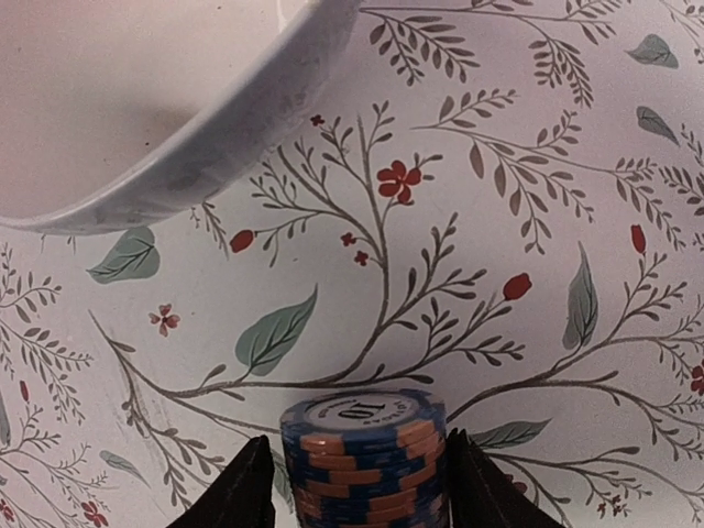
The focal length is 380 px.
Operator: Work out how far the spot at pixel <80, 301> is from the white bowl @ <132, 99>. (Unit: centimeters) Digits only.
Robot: 7.7
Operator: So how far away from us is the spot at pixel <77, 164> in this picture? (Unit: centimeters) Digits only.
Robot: 8.9
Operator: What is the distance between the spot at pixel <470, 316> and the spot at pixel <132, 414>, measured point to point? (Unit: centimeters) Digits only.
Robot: 11.9
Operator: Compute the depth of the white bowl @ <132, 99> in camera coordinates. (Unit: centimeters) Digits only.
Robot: 10.5
